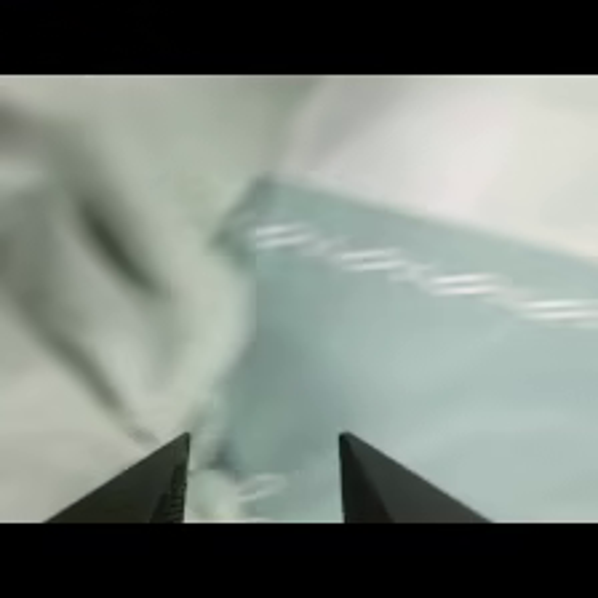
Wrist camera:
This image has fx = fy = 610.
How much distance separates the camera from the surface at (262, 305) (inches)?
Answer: 9.5
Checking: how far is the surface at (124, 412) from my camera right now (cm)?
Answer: 27.0
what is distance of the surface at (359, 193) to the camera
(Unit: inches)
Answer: 8.6
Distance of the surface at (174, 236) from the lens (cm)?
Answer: 23.6
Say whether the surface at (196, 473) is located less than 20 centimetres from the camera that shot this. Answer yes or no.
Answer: no
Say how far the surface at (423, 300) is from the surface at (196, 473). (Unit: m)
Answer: 0.126
